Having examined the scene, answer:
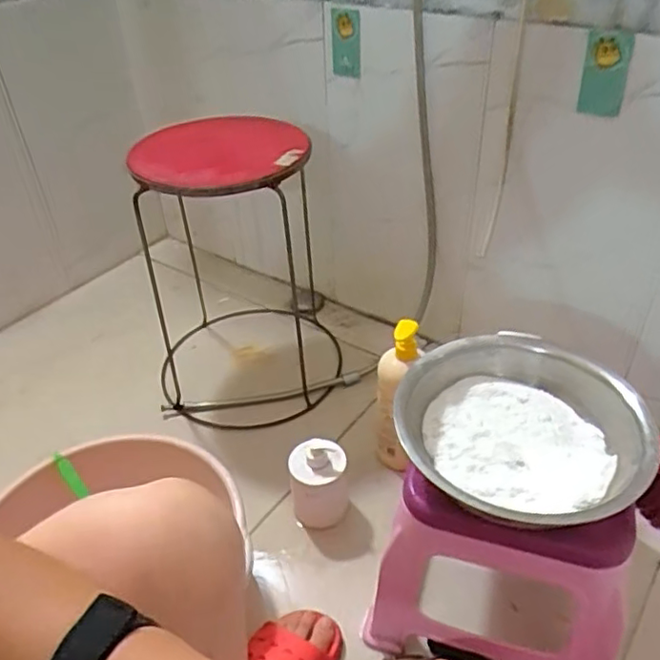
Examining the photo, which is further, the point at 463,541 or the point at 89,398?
the point at 89,398

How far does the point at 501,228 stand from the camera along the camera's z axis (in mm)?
991

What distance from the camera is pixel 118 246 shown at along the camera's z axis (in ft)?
4.542

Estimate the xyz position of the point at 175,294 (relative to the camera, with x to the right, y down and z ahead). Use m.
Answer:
(-0.346, -0.080, 1.388)

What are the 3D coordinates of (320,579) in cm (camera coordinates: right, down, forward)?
(-1.3, 36.0, 89.3)

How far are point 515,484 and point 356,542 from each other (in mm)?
336

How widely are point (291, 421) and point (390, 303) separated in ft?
1.391

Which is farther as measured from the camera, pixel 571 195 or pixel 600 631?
pixel 571 195

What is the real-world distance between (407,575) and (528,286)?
1.788 ft

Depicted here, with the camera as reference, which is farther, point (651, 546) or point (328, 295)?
point (328, 295)

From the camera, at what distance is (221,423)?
1113 mm

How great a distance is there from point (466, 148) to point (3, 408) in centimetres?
96.0

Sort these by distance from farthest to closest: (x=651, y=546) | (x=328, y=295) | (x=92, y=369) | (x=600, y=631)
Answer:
(x=328, y=295), (x=92, y=369), (x=651, y=546), (x=600, y=631)

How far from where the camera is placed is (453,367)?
730 mm

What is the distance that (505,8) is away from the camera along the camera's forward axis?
904mm

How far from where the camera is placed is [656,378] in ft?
3.175

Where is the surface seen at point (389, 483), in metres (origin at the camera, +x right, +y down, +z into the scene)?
(0.097, 0.248, 1.002)

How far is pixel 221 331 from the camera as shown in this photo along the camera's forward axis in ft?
4.218

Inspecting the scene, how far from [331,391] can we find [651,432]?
604 mm

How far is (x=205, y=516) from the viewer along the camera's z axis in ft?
1.263

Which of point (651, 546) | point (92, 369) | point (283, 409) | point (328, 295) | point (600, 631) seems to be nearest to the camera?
point (600, 631)

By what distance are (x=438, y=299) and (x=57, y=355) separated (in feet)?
2.614

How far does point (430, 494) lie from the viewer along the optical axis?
650mm
